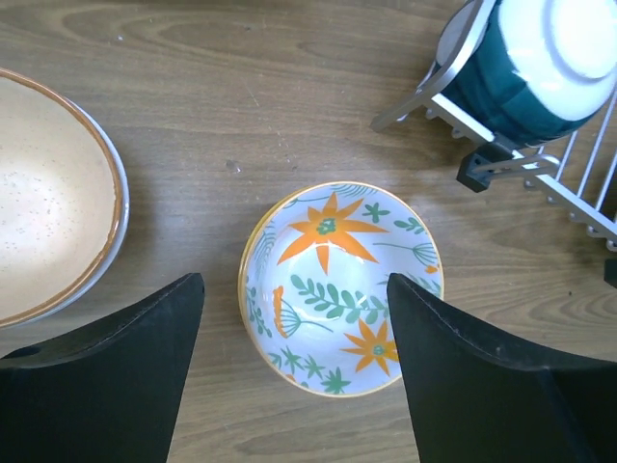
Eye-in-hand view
**Question:** In a horizontally flipped print of this photo, which half, right or left, should you tell a friend to check for the beige bowl at pixel x=61, y=178?
**Answer:** Right

**Question:** A card covers exactly one half of the image, right or left. Which half must it be if the beige bowl at pixel x=61, y=178 is hidden?
**Answer:** Left

